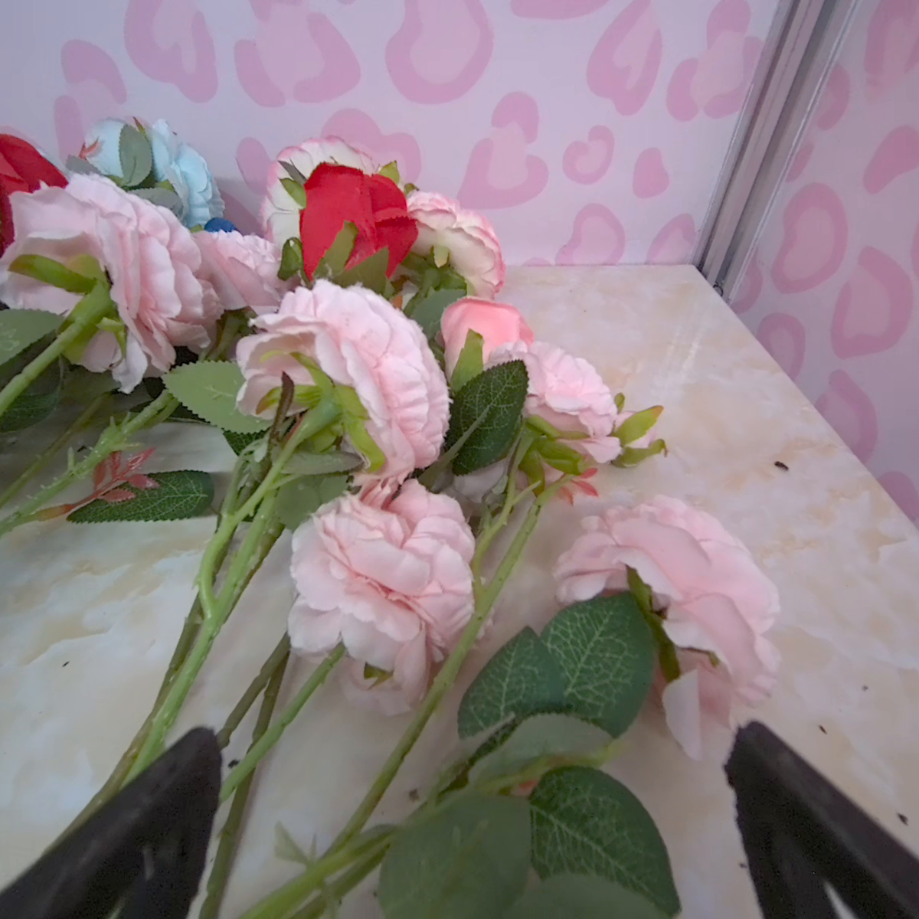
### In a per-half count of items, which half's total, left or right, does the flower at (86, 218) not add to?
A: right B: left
A

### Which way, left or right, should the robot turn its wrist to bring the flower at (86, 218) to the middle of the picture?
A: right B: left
B

